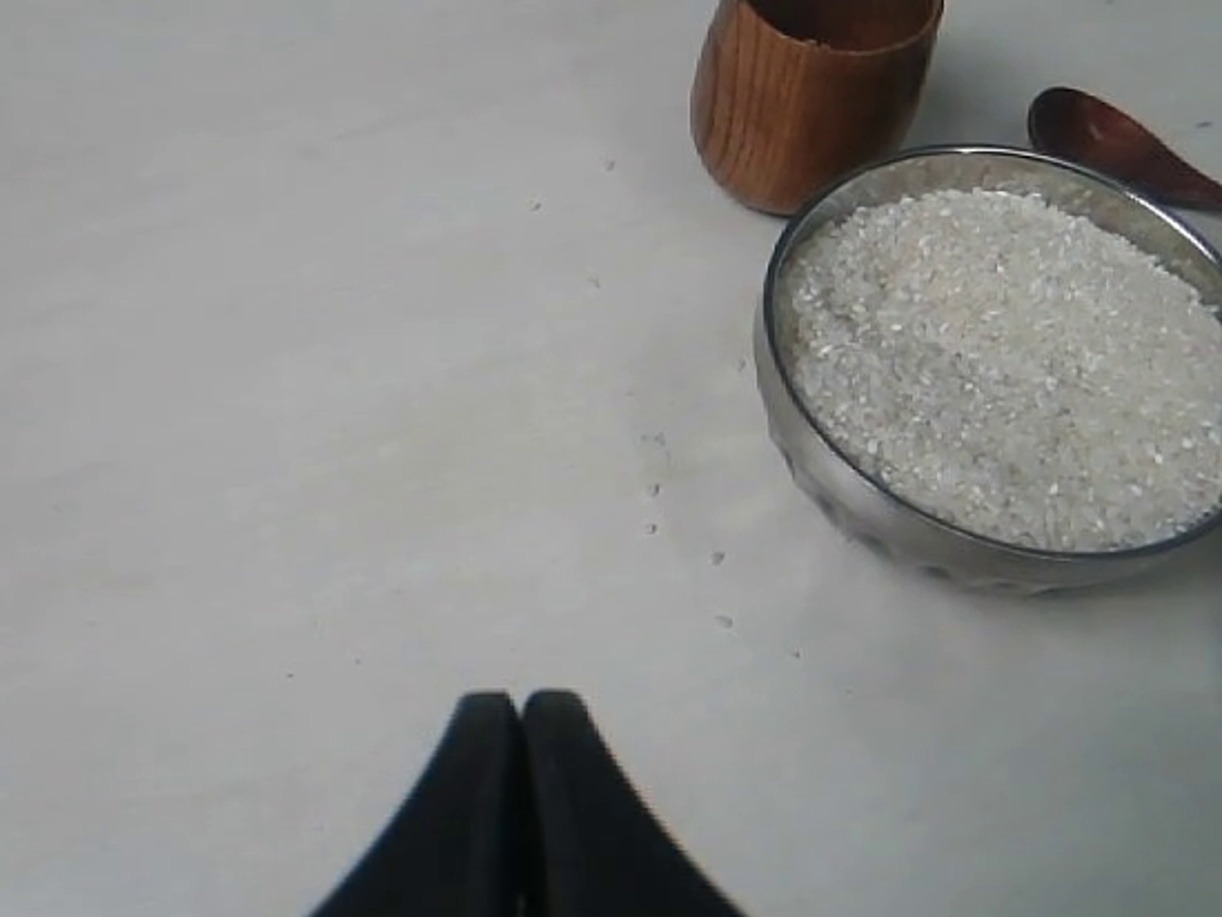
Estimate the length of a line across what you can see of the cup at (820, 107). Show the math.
Actual size: about 7.5 cm
Opposite edges: (691, 107), (915, 107)
Size in pixels = 915 - 691 = 224 px
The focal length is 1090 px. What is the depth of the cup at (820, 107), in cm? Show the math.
Distance = focal length * actual size / size in pixels = 1090 * 7.5 / 224 = 36.5 cm
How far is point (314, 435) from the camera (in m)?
0.36
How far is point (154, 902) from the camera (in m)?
0.29
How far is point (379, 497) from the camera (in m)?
0.35
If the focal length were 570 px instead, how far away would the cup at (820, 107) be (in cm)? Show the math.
Distance = focal length * actual size / size in pixels = 570 * 7.5 / 224 = 19.1 cm
